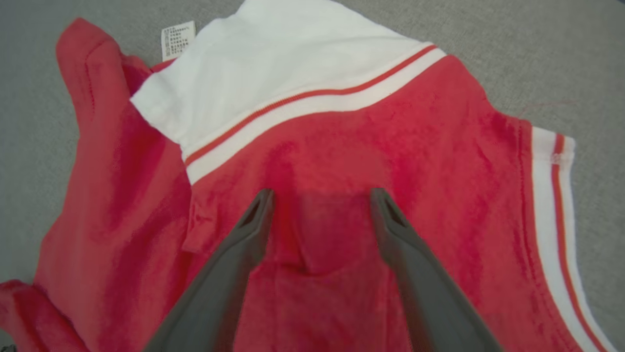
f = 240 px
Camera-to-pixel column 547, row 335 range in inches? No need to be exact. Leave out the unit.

4

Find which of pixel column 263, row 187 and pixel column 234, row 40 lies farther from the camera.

pixel column 234, row 40

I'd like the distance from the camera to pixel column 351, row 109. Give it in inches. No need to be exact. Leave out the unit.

5

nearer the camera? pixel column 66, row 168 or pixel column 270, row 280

pixel column 270, row 280

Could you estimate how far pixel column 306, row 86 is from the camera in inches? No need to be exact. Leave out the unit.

5

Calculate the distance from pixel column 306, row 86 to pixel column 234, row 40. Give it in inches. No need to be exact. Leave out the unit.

2

